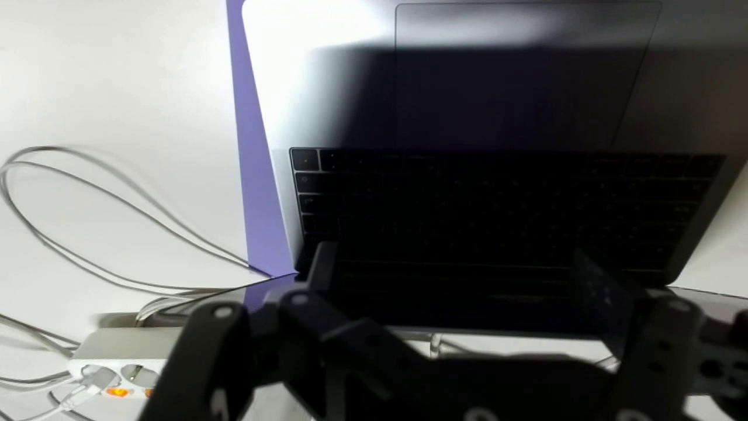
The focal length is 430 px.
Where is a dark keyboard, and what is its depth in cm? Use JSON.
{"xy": [414, 195], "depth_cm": 30.7}
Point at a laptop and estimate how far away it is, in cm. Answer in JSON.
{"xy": [499, 133], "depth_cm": 28.0}
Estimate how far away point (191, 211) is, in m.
0.342
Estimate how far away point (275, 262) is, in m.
0.368
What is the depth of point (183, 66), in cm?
27.0
